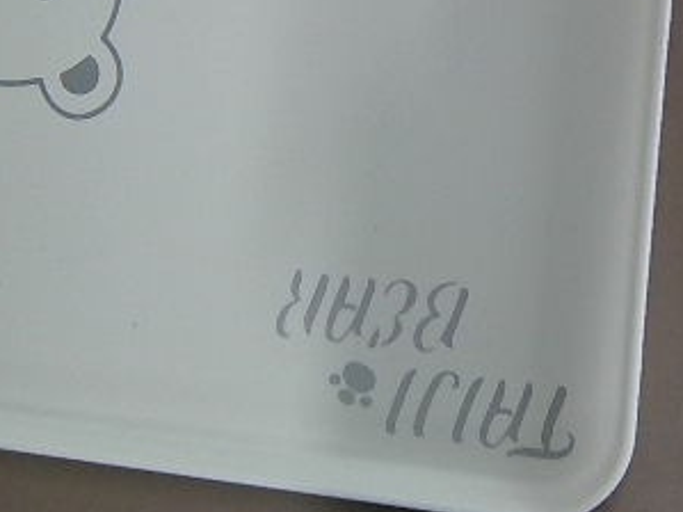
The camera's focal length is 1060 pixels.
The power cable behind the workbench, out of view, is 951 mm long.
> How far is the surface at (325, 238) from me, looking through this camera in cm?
36.5cm
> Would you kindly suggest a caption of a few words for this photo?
Corner of a pale printed tray
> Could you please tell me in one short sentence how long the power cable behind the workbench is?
The power cable is 951 mm long.
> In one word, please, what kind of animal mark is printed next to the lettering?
Paw
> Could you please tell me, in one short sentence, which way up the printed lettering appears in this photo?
The lettering appears upside down.
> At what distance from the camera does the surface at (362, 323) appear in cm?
36.5cm
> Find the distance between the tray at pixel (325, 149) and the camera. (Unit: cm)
36.0cm
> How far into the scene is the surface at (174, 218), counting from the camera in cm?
38.0cm
